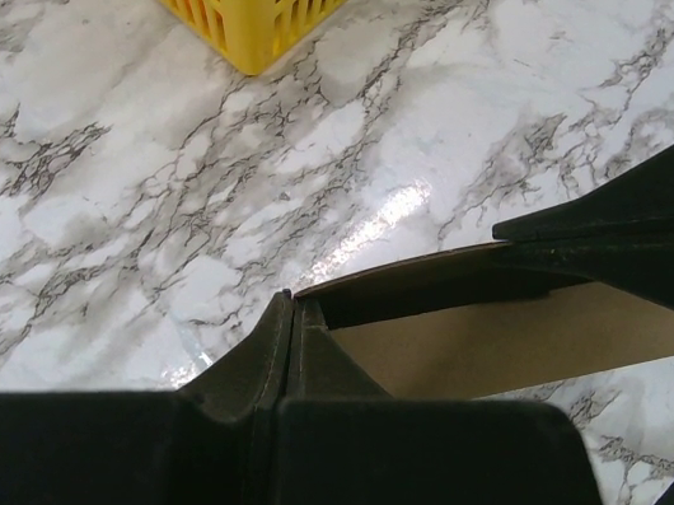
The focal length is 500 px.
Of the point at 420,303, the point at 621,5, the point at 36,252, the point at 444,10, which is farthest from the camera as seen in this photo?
the point at 621,5

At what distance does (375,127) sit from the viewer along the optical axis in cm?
33.0

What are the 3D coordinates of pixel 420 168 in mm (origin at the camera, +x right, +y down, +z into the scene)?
(54, -55, 327)

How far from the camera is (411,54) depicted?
350mm

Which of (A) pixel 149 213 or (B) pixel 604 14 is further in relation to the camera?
(B) pixel 604 14

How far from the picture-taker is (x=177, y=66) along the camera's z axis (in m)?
0.32

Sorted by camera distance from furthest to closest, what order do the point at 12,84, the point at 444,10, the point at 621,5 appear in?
the point at 621,5
the point at 444,10
the point at 12,84

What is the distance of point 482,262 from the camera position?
162 mm

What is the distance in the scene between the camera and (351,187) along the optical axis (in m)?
0.32

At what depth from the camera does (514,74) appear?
1.174 feet

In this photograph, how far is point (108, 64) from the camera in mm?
315

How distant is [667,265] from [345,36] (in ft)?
0.98

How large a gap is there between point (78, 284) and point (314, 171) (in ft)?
0.51

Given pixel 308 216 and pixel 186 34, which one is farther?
pixel 186 34

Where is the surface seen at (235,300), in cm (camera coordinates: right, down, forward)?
(-5.9, 2.8, 28.7)

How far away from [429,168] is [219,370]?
263 millimetres

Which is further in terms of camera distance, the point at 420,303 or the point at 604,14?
the point at 604,14

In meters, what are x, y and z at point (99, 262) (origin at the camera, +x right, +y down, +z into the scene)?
(-0.137, 0.006, 0.282)

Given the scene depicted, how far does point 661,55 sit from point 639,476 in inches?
11.85

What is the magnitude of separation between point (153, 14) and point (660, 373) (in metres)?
0.40

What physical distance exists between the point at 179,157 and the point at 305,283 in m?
0.11

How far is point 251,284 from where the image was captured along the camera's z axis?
0.29 m

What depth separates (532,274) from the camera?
0.543 feet
